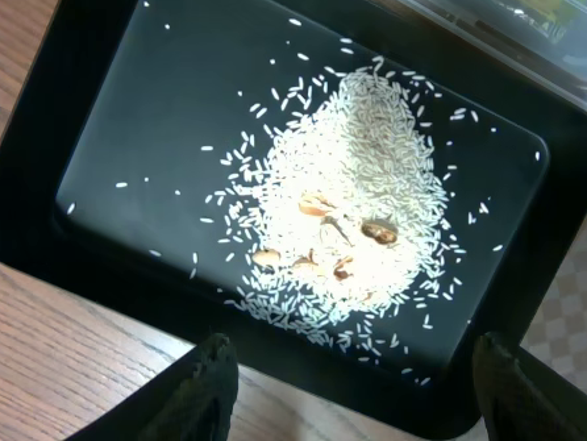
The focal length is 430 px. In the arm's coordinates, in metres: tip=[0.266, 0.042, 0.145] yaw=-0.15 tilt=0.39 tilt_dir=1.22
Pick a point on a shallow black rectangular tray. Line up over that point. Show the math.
Shallow black rectangular tray: pixel (30, 238)
Where the gripper would land: (328, 244)
Offset right in the image ≈ -0.157 m
Offset up in the image ≈ 0.006 m
Image right, in the arm's axes = (cos(yaw), sin(yaw)) = (cos(-0.15), sin(-0.15)) = (0.989, -0.149)
Image up, in the arm's axes = (-sin(yaw), cos(yaw)) = (0.149, 0.989)
Move = offset right × image right + offset up × image up = -0.157 × (0.989, -0.149) + 0.006 × (0.149, 0.989) = (-0.154, 0.029) m
Goal = tip + move = (0.266, 0.042) + (-0.154, 0.029) = (0.112, 0.071) m
Length of the move = √((-0.154)² + 0.029²) = 0.157 m
Lined up before the move (within 0.02 m)? 0.157 ≥ 0.02, so no
